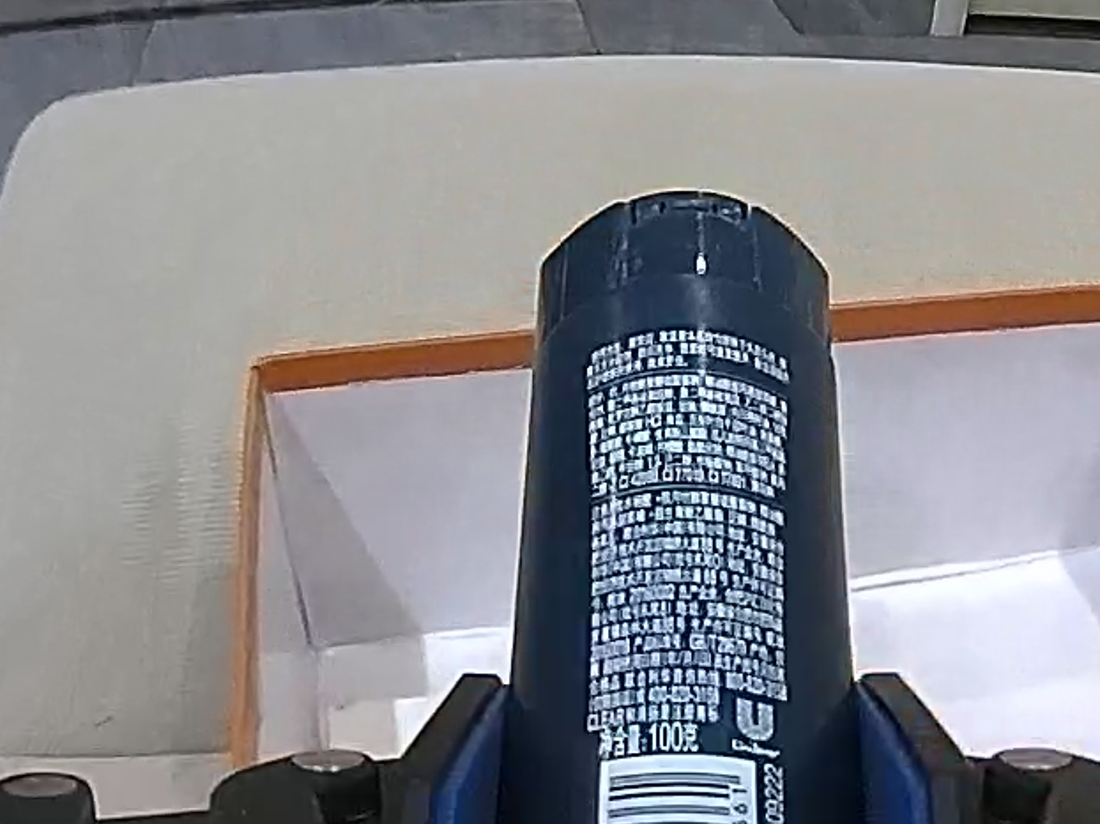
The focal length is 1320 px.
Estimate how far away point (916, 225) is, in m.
0.508
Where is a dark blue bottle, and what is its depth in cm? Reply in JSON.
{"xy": [683, 785], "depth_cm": 12.1}
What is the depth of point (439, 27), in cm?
181.6
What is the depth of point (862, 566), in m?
0.434
